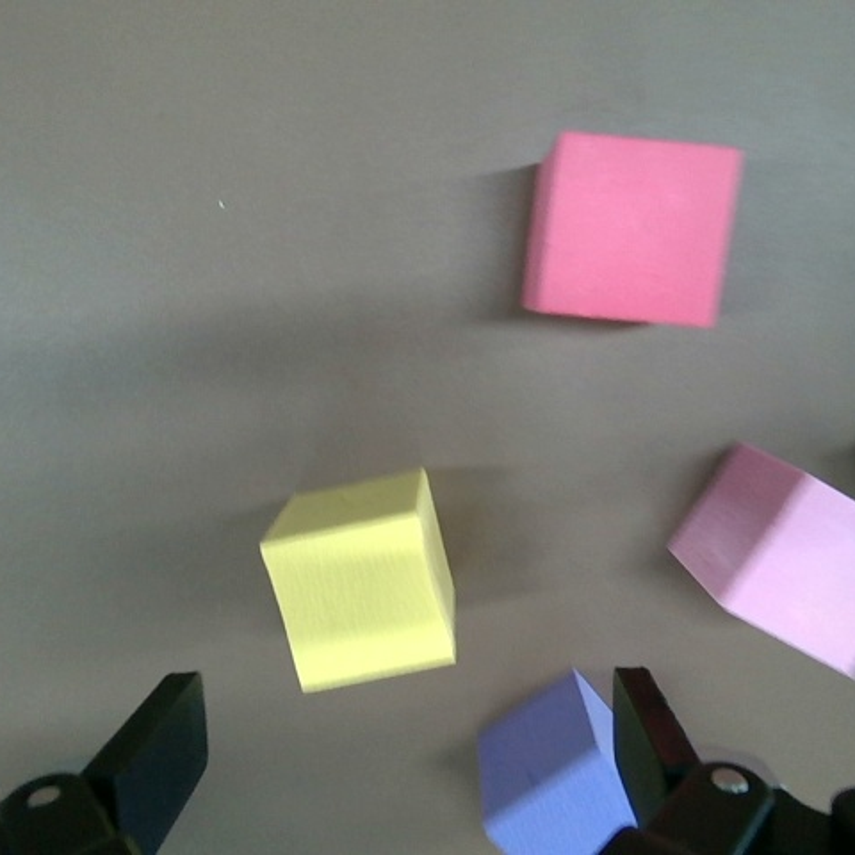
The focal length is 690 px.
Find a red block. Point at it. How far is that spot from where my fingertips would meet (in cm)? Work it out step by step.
Where the fingertips would meet: at (409, 681), depth ≈ 16.4 cm
Red block: at (633, 228), depth ≈ 23.1 cm
Forward = object depth − fingertip depth = 23.1 − 16.4 = 6.7 cm
Right of the fingertips ≈ 7.1 cm
Down from the fingertips ≈ -12.7 cm
Distance = √(forward² + right² + down²) = √(6.7² + 7.1² + (-12.7)²) = 16.0 cm
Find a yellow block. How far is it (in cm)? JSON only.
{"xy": [362, 579], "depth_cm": 24.7}
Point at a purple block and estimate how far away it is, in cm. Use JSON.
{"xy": [549, 775], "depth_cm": 28.2}
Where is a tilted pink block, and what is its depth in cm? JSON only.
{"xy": [804, 556], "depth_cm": 25.9}
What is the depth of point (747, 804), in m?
0.098
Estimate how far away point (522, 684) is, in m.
0.330
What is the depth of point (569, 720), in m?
0.301
